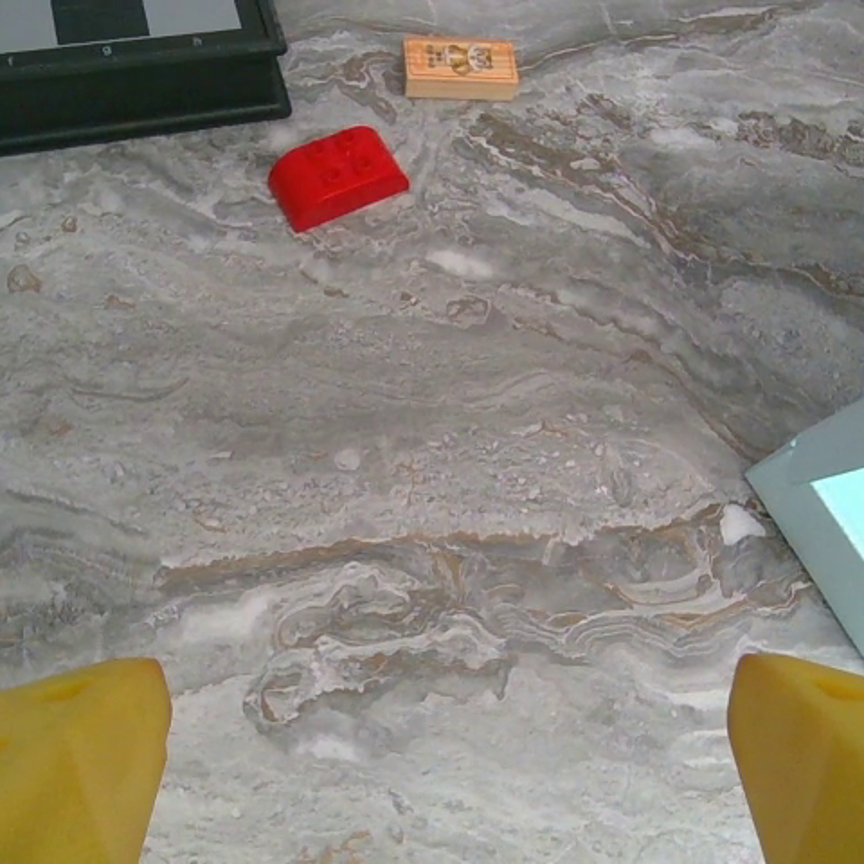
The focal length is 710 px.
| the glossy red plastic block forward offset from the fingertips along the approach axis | 0.286 m |
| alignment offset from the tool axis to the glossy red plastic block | 0.049 m left and 0.039 m up |
